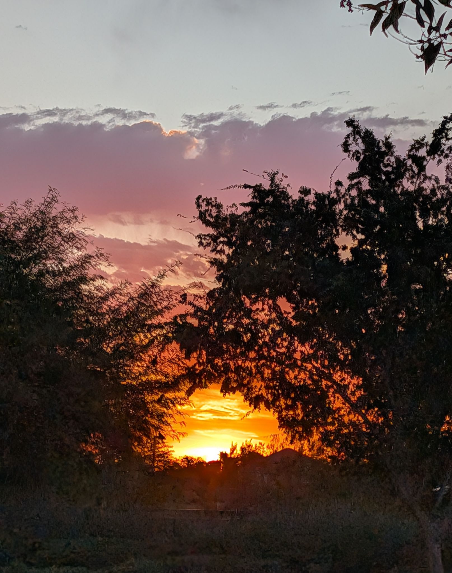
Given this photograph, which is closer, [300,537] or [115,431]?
[300,537]

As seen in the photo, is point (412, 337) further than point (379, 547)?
No

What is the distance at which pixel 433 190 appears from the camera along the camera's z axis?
16872mm

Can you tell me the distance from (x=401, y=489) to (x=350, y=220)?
6605 mm

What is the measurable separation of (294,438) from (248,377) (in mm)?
1934

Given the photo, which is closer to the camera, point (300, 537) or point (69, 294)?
point (300, 537)

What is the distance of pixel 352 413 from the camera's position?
53.1ft

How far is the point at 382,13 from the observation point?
5.42 m

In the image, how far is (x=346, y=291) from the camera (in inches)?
620

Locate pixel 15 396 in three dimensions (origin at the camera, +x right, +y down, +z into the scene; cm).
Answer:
(-700, 366, 2204)

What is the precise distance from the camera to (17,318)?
23.3 meters

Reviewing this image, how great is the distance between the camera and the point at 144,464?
85.2 feet

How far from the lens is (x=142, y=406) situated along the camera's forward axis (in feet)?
85.7

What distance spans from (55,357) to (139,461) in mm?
5651

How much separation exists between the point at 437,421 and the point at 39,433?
45.3ft

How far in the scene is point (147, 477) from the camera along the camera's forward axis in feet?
84.5

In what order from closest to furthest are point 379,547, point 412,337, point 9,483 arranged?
point 412,337 → point 379,547 → point 9,483

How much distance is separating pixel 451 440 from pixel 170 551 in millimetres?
8517

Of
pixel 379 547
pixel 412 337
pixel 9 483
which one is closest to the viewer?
pixel 412 337

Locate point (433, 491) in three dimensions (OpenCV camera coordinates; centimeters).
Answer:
(492, 486, 1571)

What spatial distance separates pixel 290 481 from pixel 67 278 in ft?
39.6

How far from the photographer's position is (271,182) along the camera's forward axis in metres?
18.0

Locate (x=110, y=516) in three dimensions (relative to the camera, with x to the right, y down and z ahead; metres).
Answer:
(-3.85, 7.65, 22.08)
